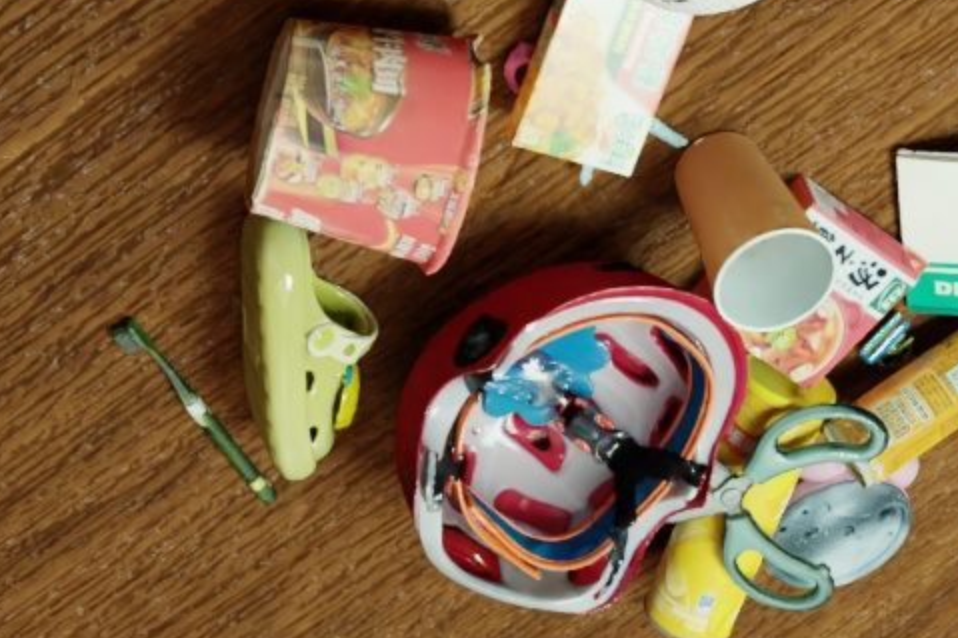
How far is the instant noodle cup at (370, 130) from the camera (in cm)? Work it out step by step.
Edge pixels: (391, 28), (347, 242)
True span across the line of sight ~ 12.1 cm
Span in pixels = sqrt((391 - 347)**2 + (242 - 28)**2) = 218 px
Focal length ~ 1840 px
Depth = focal length * true span / span in pixels = 1840 * 12.1 / 218 = 102.1 cm
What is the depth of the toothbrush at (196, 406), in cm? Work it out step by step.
Edge pixels: (116, 322), (276, 497)
True span across the line of sight ~ 15.2 cm
Span in pixels = sqrt((276 - 116)**2 + (497 - 322)**2) = 237 px
Depth = focal length * true span / span in pixels = 1840 * 15.2 / 237 = 118.0 cm
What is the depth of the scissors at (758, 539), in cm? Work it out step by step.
Edge pixels: (883, 421), (729, 584)
True span across the line of sight ~ 15.5 cm
Span in pixels = sqrt((883 - 729)**2 + (584 - 421)**2) = 224 px
Depth = focal length * true span / span in pixels = 1840 * 15.5 / 224 = 127.3 cm
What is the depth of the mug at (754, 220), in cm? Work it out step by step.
Edge pixels: (685, 147), (806, 319)
True span across the line of sight ~ 13.1 cm
Span in pixels = sqrt((806 - 685)**2 + (319 - 147)**2) = 210 px
Depth = focal length * true span / span in pixels = 1840 * 13.1 / 210 = 114.8 cm
